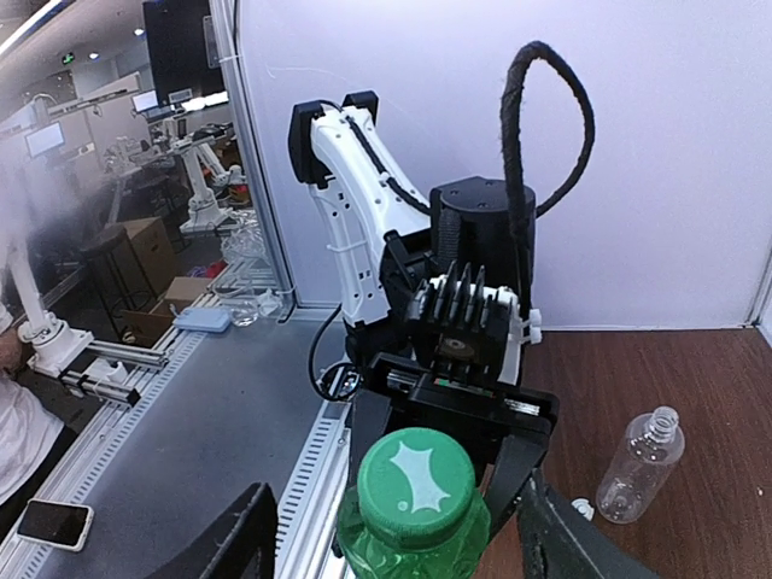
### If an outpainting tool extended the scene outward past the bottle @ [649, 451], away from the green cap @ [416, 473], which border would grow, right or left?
Right.

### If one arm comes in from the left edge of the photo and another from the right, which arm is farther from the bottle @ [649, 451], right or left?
Left.

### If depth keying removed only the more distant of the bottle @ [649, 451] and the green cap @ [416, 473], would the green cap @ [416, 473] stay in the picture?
Yes.

